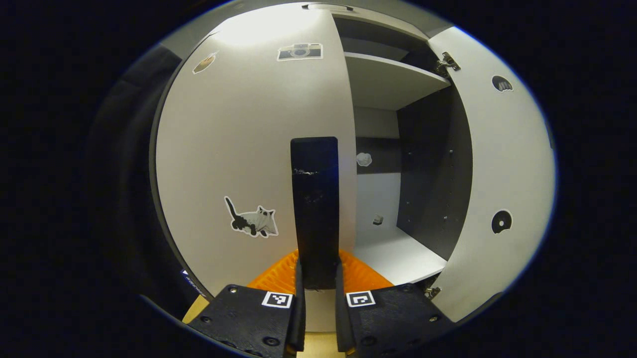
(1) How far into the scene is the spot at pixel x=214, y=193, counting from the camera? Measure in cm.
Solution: 12.8 cm, roughly.
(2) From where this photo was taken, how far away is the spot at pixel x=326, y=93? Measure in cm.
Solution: The spot at pixel x=326, y=93 sits about 12.4 cm away.
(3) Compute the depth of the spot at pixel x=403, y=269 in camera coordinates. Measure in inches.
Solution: Maybe 9.9 in.
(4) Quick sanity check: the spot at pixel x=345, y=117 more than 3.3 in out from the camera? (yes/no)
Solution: yes
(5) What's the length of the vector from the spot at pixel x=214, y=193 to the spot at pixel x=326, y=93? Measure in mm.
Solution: Roughly 149 mm.
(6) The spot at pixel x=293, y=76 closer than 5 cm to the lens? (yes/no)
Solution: no
